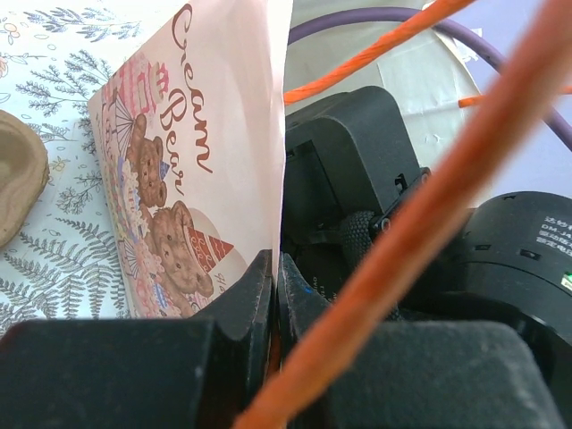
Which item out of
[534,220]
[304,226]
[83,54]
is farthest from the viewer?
[83,54]

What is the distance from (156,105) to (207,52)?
0.05 m

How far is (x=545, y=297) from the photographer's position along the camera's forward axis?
10.8cm

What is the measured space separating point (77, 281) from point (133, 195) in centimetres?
12.2

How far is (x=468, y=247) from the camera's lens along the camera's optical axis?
134mm

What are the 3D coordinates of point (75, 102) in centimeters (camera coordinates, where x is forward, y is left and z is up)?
(33.1, 19.4, 11.0)

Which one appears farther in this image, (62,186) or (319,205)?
(62,186)

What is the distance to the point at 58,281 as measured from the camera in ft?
0.99

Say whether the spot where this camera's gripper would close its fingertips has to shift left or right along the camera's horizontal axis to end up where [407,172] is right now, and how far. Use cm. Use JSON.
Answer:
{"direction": "right", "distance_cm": 5.6}

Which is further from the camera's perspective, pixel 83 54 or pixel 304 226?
pixel 83 54

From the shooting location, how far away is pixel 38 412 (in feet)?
0.09

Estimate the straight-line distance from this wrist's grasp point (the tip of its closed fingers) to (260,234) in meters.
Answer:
0.01

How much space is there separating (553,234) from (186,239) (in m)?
0.17

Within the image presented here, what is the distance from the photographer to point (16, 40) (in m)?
0.31

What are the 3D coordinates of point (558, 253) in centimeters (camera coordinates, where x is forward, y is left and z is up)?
(11.9, -9.6, -1.2)

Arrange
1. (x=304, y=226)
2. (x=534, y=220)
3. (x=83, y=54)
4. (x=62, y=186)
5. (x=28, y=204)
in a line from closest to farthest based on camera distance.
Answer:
1. (x=534, y=220)
2. (x=304, y=226)
3. (x=28, y=204)
4. (x=62, y=186)
5. (x=83, y=54)

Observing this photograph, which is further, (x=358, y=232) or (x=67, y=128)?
(x=67, y=128)

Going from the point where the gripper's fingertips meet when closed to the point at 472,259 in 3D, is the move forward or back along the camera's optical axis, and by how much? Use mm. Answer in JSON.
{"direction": "back", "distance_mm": 25}

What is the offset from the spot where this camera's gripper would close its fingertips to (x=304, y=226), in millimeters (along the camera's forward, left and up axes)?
(13, -13, 14)

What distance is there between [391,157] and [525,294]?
66 millimetres

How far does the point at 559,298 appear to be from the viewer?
0.356 ft

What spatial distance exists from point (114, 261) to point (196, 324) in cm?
32.5

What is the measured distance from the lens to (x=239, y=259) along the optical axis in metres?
0.16

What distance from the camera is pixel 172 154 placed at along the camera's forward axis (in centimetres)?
19.8

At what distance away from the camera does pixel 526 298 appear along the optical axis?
0.11m

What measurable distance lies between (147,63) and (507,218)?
0.20 metres

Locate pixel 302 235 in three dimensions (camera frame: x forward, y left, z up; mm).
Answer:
(165, -11, -8)
